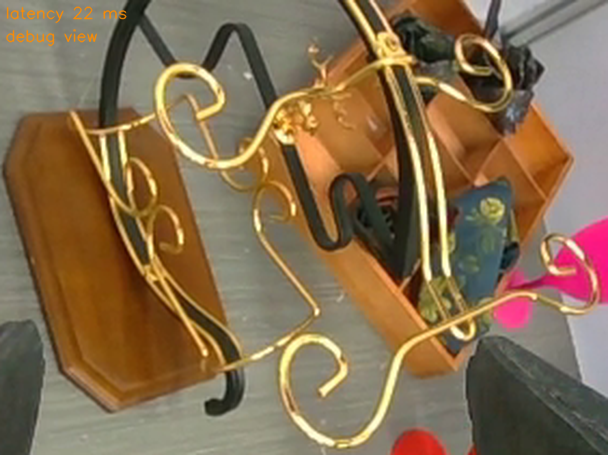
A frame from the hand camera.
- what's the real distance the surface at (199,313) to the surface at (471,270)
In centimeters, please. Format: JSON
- {"estimate_cm": 30.1}
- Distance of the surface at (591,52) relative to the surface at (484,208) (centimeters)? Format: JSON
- {"estimate_cm": 34.6}
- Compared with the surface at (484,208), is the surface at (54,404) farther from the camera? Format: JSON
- {"estimate": false}
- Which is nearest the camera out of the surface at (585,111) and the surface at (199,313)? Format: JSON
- {"estimate": "surface at (199,313)"}
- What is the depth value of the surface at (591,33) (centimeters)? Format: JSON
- {"estimate_cm": 99.9}
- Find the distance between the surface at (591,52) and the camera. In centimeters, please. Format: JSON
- {"estimate_cm": 99.7}
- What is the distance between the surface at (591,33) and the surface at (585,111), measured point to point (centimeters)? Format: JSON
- {"estimate_cm": 9.0}
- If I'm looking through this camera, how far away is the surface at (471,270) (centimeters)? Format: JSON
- {"estimate_cm": 76.5}
